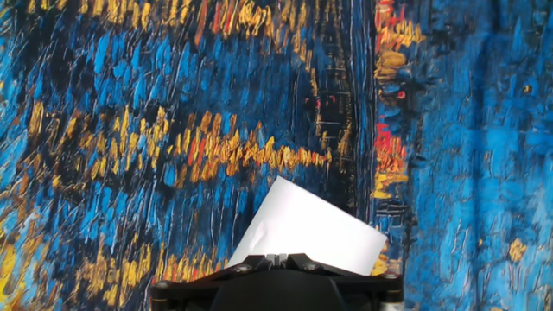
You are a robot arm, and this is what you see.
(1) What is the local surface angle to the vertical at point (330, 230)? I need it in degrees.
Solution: 83
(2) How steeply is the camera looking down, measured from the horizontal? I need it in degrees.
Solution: 83
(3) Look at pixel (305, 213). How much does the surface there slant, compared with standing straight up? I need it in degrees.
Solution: 61
